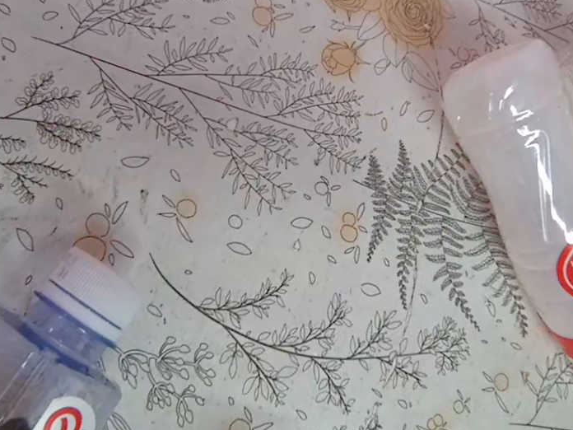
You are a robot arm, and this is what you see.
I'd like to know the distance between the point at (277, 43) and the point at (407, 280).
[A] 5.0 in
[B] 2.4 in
[A]
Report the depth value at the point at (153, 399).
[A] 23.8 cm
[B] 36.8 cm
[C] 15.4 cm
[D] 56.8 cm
[A]
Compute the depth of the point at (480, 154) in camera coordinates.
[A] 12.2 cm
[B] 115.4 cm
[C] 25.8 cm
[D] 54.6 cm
[C]
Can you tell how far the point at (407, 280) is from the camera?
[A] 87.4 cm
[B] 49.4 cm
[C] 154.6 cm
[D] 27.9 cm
[D]
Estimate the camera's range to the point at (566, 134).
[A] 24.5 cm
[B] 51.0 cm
[A]
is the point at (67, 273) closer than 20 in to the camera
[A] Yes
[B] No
[A]
